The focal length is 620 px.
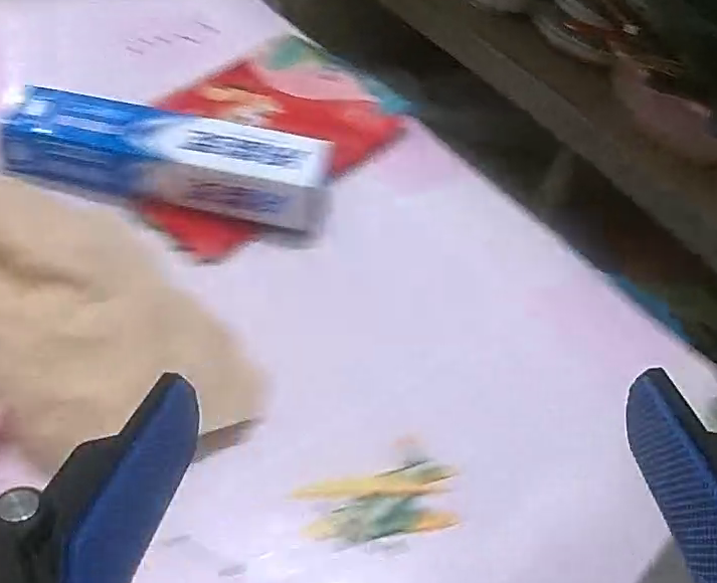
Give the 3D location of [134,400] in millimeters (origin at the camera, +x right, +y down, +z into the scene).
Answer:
(-89, 44, 231)

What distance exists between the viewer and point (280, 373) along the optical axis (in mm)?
292

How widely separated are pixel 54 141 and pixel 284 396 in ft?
0.64

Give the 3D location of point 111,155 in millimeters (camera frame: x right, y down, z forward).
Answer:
(-140, -73, 321)

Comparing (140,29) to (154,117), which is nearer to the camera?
(154,117)

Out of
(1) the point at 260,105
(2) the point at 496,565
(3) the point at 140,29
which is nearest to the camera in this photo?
(2) the point at 496,565

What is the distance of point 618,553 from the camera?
0.26m

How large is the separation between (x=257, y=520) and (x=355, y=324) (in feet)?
0.39

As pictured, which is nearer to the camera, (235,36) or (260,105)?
(260,105)

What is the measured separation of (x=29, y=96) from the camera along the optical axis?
0.33 m

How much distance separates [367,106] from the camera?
17.14 inches

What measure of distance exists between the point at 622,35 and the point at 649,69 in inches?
3.32

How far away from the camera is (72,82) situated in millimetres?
407

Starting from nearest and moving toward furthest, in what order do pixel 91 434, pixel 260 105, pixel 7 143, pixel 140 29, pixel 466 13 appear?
pixel 91 434 → pixel 7 143 → pixel 260 105 → pixel 140 29 → pixel 466 13

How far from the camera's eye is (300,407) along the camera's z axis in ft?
0.92

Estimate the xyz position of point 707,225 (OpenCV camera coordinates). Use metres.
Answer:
(0.435, -0.074, 0.682)

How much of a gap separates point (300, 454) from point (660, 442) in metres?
0.19

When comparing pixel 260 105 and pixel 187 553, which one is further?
pixel 260 105

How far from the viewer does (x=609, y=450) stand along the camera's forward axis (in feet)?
0.97

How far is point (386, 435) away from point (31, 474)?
0.16 meters

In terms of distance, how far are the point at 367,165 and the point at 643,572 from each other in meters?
0.30

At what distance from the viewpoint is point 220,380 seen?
259 mm

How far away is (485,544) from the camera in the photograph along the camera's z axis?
250 mm
